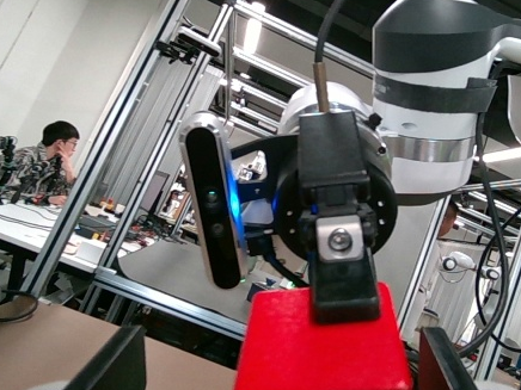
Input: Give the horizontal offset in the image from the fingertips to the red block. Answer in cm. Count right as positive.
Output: +1.0
